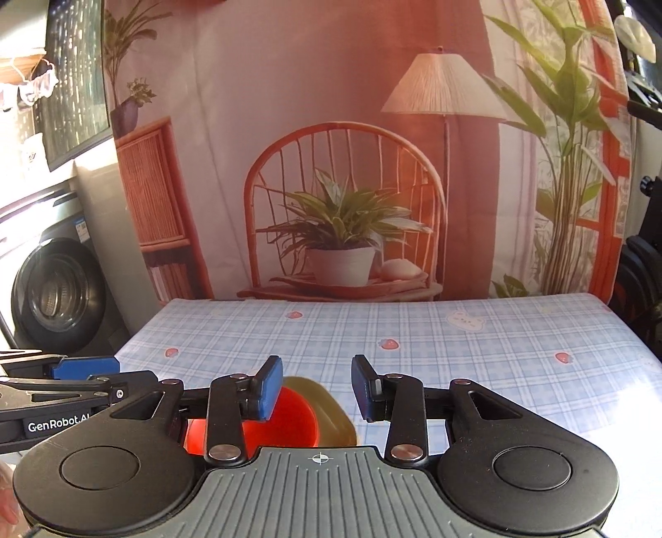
The camera is separated from point (295, 276) by 681 mm.
The estimated depth of point (225, 68) from the camera is 479 mm.
The distance from point (295, 276) to point (426, 333) is 331 mm.
The 3D distance between point (185, 127) and point (421, 119) comes to 472 mm.
From where the picture was taken, point (421, 119) is about 474 mm away.
Between point (94, 184) and point (225, 68), the distance is 1010 mm.
The camera is separated from point (94, 184) by 1072 mm.
The distance between the lens and point (217, 134) is 550 mm.
